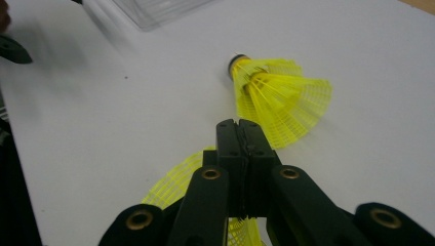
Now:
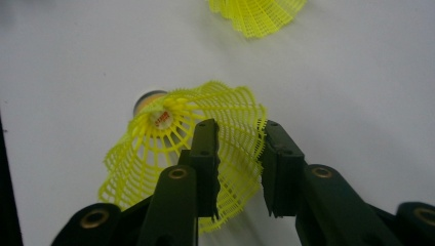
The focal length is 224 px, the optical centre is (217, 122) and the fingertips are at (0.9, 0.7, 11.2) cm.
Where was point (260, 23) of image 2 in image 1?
[283, 134]
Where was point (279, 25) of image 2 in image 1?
[298, 136]
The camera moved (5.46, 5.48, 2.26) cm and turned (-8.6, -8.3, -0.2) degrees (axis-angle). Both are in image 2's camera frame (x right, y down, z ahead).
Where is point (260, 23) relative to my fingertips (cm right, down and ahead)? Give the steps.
Same point in image 1: (283, 134)
Lens distortion: small
Corrected for the turn = (283, 134) rotated by (8.6, 8.3, 0.2) degrees = (320, 100)
Parallax in y = 100 - 23 = 77 px
Pixels from centre = 100 - 122 = -22 px
Depth = (focal length * move down - pixels from centre * move ahead) / parallax = (224 * 5.48 - (-22) * 2.26) / 77 = (1227.52 - (-49.72)) / 77 = 1277.24 / 77 = 16.6 cm
Right of the camera ≈ 3.2 cm
Down from the camera ≈ -7.5 cm
From the fingertips = (right, down, depth) - fingertips = (3.2, -7.5, 16.6) - (0.9, 0.7, 11.2) = (2.3, -8.2, 5.4) cm
Between the fingers? no
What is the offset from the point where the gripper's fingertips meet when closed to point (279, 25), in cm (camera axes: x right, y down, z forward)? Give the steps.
Same point in image 1: (298, 136)
Lens distortion: small
Corrected for the turn = (298, 136) rotated by (8.6, 8.3, 0.2) degrees = (337, 102)
Parallax in y = 102 - 25 = 77 px
Pixels from centre = 102 - 122 = -20 px
Depth = (focal length * move down - pixels from centre * move ahead) / parallax = (224 * 5.48 - (-20) * 2.26) / 77 = (1227.52 - (-45.2)) / 77 = 1272.72 / 77 = 16.5 cm
Right of the camera ≈ 4.7 cm
Down from the camera ≈ -7.3 cm
From the fingertips = (right, down, depth) - fingertips = (4.7, -7.3, 16.5) - (0.9, 0.7, 11.2) = (3.8, -8.0, 5.3) cm
Between the fingers? no
